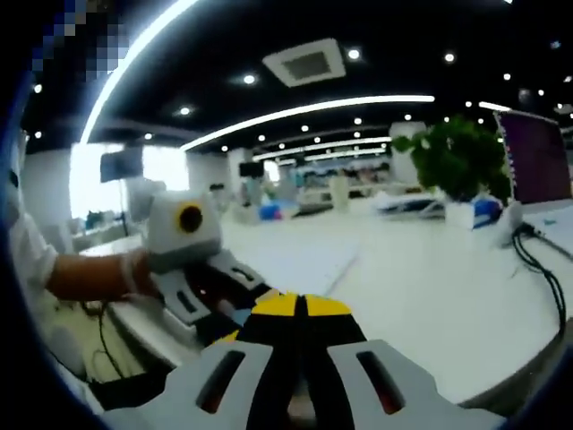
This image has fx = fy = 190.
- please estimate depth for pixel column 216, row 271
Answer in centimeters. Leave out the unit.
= 15.8
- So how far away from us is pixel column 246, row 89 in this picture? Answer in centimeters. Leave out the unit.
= 295.6
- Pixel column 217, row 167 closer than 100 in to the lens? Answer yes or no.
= no
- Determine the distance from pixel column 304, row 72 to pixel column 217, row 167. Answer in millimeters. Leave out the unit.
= 4522
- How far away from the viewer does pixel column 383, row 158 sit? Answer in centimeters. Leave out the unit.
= 503.8
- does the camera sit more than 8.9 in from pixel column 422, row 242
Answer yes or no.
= yes
